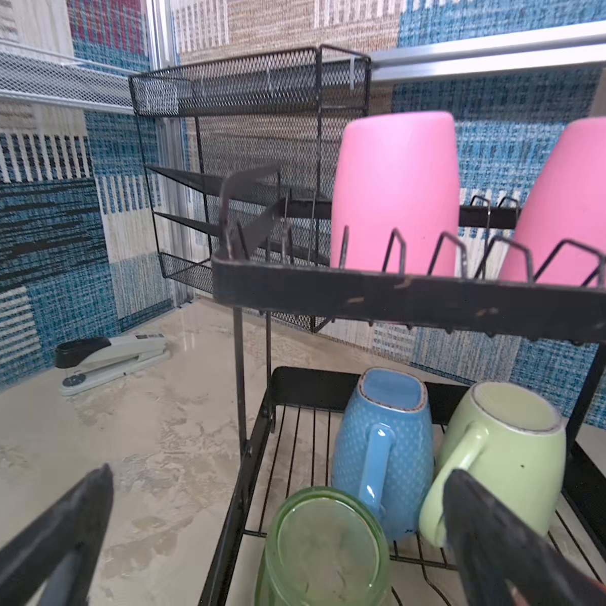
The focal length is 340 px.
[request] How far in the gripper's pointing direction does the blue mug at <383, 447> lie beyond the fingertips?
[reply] 0.106 meters
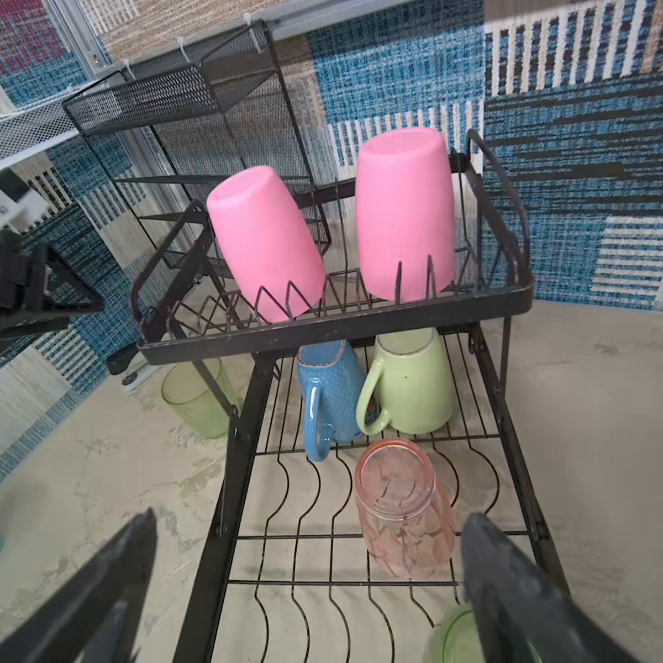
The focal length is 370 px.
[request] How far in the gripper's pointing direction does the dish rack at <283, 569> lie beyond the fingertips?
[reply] 0.167 meters
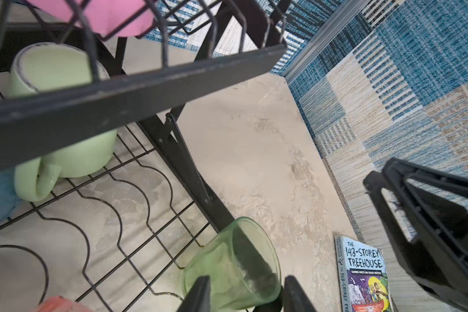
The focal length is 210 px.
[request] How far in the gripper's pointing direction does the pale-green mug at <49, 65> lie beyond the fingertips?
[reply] 0.113 meters
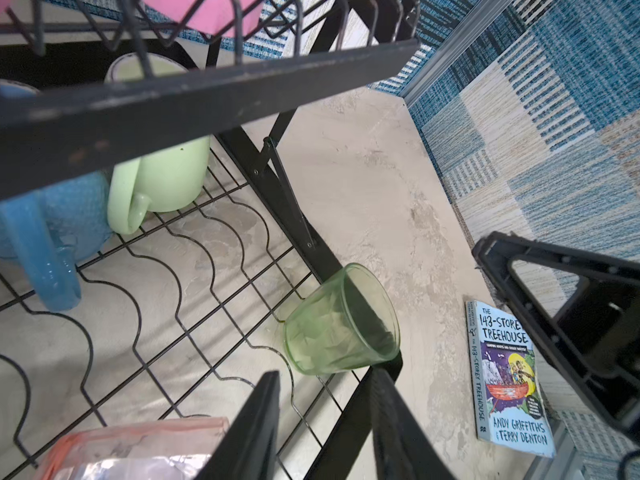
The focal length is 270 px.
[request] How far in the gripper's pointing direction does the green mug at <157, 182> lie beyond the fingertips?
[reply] 0.144 meters
